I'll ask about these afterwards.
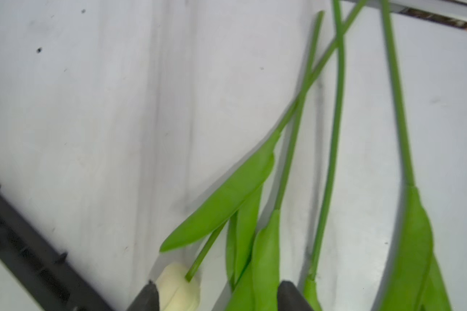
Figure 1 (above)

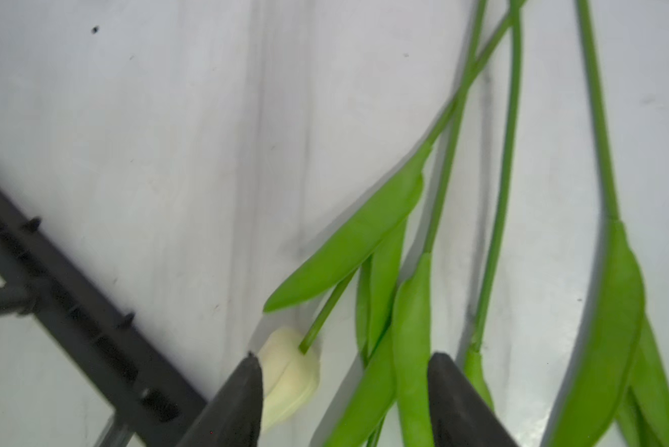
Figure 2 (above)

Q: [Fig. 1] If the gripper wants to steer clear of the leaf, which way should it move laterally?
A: left
